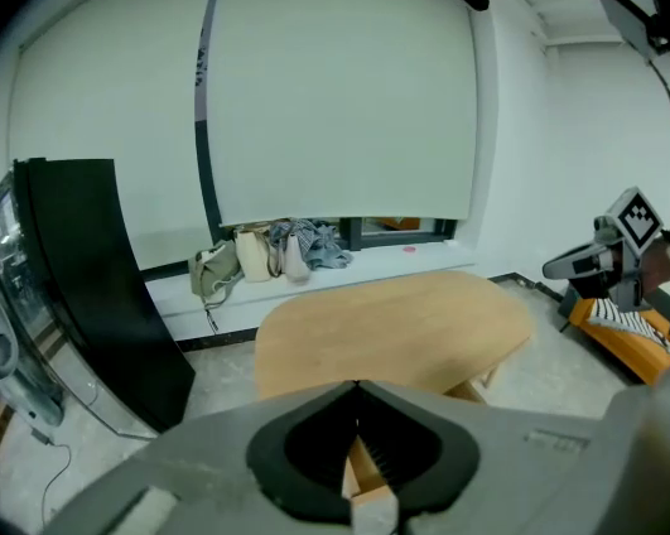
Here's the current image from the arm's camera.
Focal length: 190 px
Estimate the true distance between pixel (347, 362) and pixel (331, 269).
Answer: about 65.2 cm
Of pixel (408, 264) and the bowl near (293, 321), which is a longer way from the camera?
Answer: not found
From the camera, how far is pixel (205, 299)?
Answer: about 81.4 cm
